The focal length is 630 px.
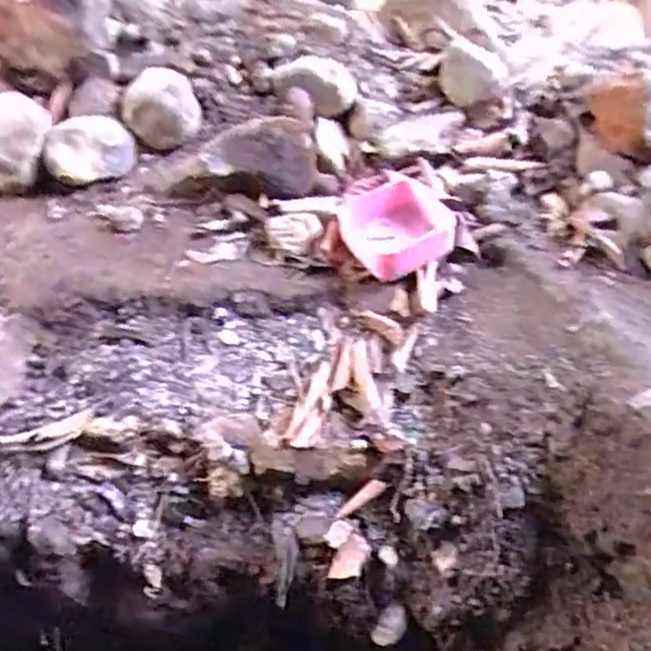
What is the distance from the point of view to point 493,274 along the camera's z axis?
30.22 inches

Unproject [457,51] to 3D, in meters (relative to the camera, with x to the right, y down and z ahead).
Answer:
(0.209, -0.436, 1.003)

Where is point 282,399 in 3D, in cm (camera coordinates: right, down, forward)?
(-5.0, 8.5, 73.1)

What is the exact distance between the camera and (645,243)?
76.1 centimetres

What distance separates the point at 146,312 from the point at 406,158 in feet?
1.41

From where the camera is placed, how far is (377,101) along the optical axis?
3.488ft

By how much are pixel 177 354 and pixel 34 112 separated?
1.376 ft

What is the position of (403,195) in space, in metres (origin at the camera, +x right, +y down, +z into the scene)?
(0.105, -0.175, 0.849)

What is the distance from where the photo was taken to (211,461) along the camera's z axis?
2.299 feet

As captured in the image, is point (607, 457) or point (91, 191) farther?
point (91, 191)

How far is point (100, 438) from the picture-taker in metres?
0.70

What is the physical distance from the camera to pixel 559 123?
36.02 inches

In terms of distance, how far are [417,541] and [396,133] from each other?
1.936ft

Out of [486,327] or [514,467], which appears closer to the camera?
[514,467]

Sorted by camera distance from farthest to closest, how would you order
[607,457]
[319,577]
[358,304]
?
[358,304] → [319,577] → [607,457]

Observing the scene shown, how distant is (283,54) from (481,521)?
74.5cm

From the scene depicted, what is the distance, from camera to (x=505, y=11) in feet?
6.63

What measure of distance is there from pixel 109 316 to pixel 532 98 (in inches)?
27.92

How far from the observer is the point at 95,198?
88.2 centimetres

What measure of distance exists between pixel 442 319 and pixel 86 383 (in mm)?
426

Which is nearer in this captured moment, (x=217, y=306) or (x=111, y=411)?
(x=111, y=411)

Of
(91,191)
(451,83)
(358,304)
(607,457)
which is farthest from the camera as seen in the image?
(451,83)

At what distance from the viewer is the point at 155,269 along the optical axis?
2.612 feet
